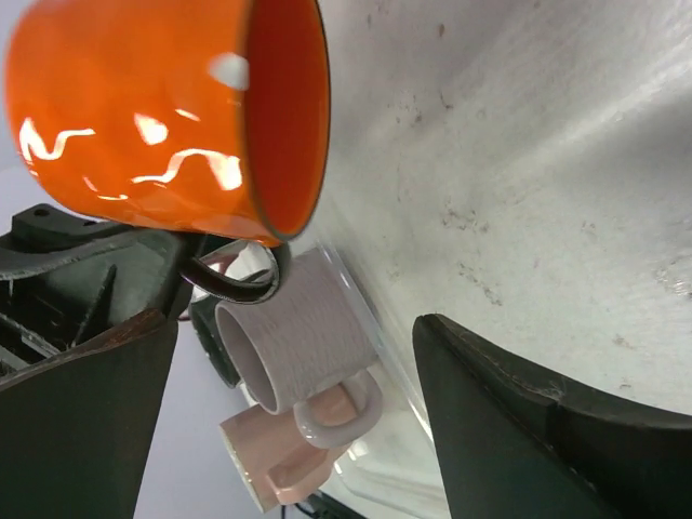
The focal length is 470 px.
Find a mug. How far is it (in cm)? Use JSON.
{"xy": [161, 108], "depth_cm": 11.9}
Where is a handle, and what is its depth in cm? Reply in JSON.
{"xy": [237, 283], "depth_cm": 19.1}
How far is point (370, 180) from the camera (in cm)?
27.3
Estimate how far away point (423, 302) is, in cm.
27.8
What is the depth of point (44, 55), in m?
0.13
